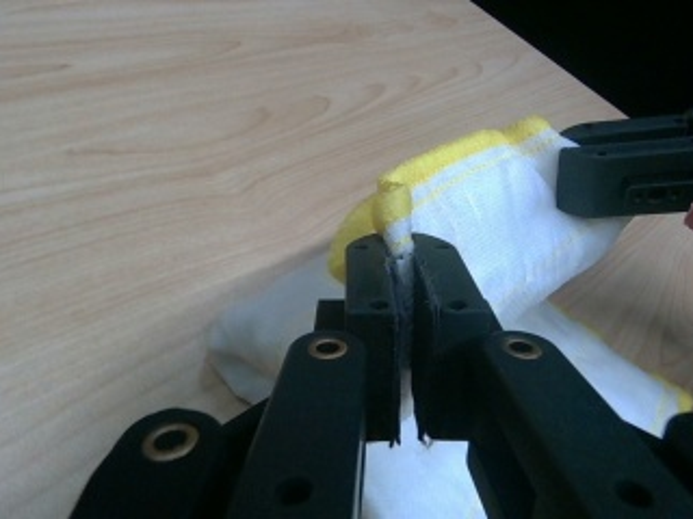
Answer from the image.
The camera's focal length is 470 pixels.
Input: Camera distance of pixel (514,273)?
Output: 126 millimetres
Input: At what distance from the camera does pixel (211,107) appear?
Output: 238 millimetres
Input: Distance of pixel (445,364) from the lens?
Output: 76 millimetres
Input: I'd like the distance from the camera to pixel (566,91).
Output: 395 millimetres
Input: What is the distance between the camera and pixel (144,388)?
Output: 144 millimetres
